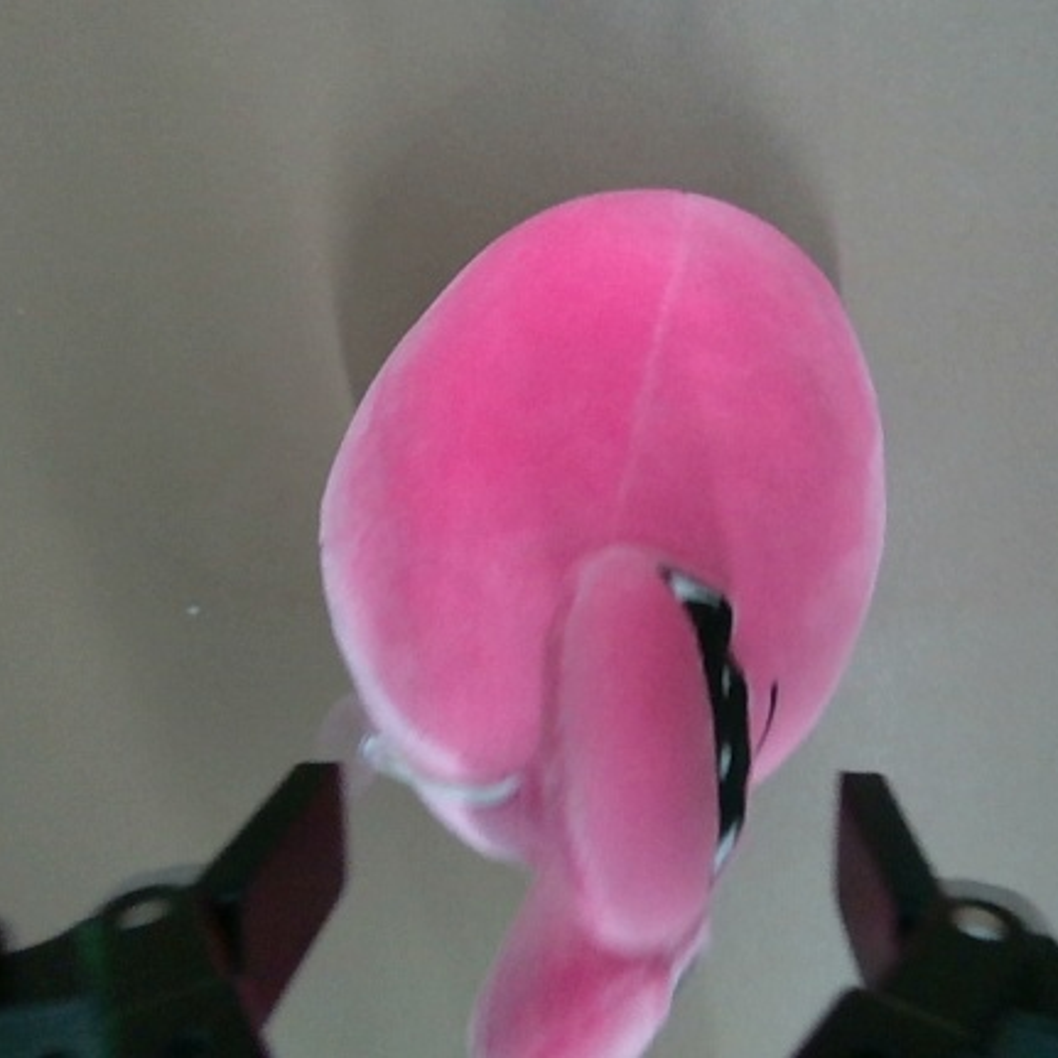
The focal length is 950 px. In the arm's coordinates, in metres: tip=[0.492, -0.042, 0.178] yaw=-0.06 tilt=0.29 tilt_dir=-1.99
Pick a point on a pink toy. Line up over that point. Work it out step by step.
Pink toy: pixel (602, 511)
Spot straight below the gripper: (590, 838)
Error right in the picture ~ -0.001 m
Error up in the picture ~ 0.048 m
Picture right, in the arm's axes = (cos(yaw), sin(yaw)) = (cos(-0.06), sin(-0.06)) = (0.998, -0.060)
Picture up, in the arm's axes = (-sin(yaw), cos(yaw)) = (0.060, 0.998)
Move = error right * picture right + error up * picture up = -0.001 * (0.998, -0.060) + 0.048 * (0.060, 0.998) = (0.002, 0.048) m
Target = tip + move = (0.492, -0.042) + (0.002, 0.048) = (0.494, 0.006) m
Length of the move = sqrt(0.002**2 + 0.048**2) = 0.048 m
Lined up to begin with (within 0.02 m)? 0.048 >= 0.02, so no
